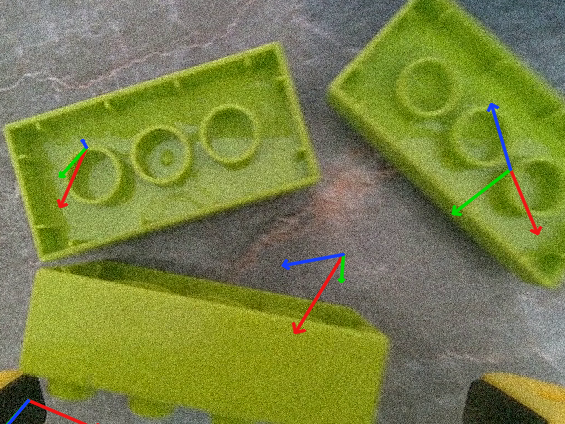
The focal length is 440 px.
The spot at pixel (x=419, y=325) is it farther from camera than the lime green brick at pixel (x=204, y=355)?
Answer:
yes
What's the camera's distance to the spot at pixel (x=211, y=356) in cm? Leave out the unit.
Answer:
7.4
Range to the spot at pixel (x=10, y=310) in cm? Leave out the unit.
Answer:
10.3
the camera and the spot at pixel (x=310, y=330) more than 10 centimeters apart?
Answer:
no
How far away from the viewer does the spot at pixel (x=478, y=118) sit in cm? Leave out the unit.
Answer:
10.1
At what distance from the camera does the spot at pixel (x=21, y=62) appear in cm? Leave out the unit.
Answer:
10.7
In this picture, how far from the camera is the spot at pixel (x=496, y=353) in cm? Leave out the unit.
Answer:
10.8
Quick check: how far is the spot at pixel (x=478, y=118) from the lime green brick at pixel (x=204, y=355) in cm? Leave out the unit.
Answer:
7.8
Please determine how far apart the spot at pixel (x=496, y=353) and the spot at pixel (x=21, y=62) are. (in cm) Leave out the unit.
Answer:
13.8
